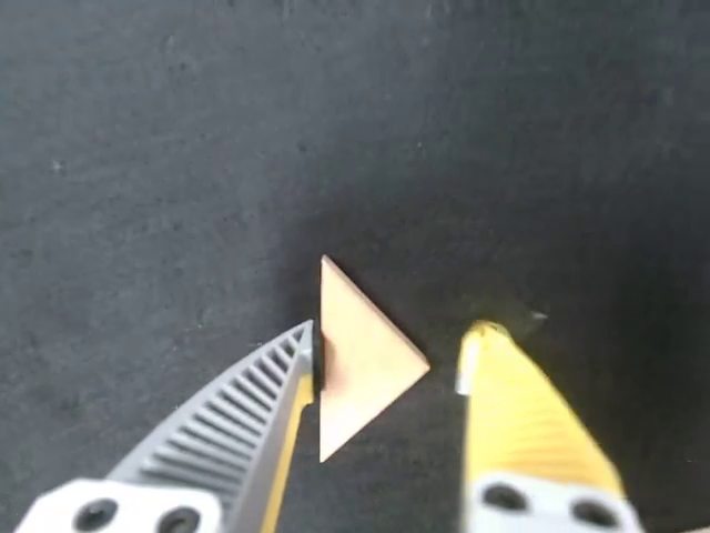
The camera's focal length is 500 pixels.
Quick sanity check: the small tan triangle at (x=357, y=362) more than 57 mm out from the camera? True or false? True
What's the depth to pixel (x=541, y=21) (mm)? 91 mm
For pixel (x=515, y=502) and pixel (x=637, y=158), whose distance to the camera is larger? Pixel (x=637, y=158)
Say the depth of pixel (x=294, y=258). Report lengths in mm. 107 mm
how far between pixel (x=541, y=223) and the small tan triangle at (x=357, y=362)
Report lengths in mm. 49 mm
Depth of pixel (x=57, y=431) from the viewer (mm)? 119 mm
